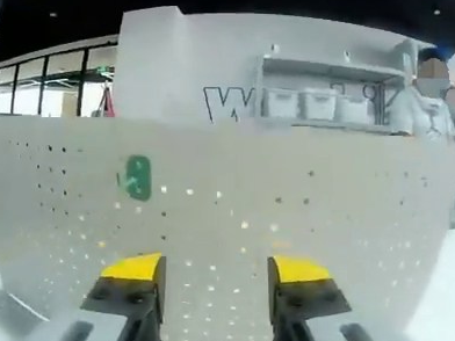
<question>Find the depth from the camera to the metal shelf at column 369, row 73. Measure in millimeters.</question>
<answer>2038</answer>
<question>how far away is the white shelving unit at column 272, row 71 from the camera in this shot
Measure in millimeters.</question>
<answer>2372</answer>
